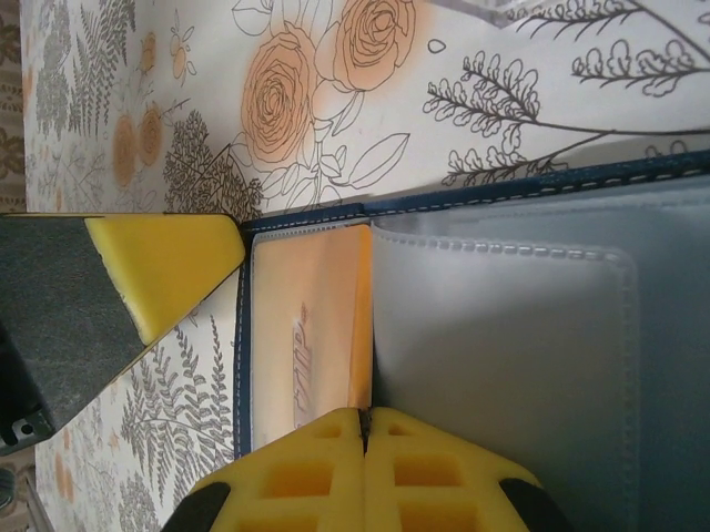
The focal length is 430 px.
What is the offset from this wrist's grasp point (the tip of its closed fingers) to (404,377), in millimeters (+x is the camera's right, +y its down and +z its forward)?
(9, -11, 1)

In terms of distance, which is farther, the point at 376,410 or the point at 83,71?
the point at 83,71

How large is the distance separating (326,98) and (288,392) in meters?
0.083

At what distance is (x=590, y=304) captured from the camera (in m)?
0.068

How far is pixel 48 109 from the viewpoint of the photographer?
384 mm

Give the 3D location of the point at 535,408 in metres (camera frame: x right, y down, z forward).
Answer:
(0.031, 0.025, 0.074)

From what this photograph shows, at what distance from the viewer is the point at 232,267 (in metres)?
0.130

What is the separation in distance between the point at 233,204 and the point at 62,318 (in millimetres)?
63

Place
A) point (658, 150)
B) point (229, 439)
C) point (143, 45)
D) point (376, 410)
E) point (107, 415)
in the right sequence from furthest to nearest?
point (107, 415), point (143, 45), point (229, 439), point (376, 410), point (658, 150)

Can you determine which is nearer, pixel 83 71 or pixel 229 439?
pixel 229 439

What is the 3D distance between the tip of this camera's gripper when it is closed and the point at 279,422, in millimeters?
46

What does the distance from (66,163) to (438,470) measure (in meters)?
0.381

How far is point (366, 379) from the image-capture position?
0.327 feet

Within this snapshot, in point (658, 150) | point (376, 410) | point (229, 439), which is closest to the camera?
point (658, 150)

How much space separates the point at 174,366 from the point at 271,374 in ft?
0.270

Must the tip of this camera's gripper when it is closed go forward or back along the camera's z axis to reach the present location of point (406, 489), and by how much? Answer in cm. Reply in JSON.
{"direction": "back", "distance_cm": 3.3}

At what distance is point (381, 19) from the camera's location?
0.100m

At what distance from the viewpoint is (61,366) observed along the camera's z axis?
111 millimetres

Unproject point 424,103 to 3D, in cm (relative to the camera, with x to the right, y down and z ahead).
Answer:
(1.4, -3.4, 9.2)

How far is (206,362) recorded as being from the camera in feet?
0.555

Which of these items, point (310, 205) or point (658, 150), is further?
point (310, 205)

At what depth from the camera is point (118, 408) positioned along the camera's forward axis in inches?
10.11

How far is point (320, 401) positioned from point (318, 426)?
0.034 meters

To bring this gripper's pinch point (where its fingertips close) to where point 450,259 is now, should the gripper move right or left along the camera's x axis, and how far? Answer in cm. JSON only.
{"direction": "right", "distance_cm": 1.7}

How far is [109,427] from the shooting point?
0.272 m

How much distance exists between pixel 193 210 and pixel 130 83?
105 millimetres

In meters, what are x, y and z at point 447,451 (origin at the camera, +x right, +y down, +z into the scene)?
(0.015, 0.030, 0.071)
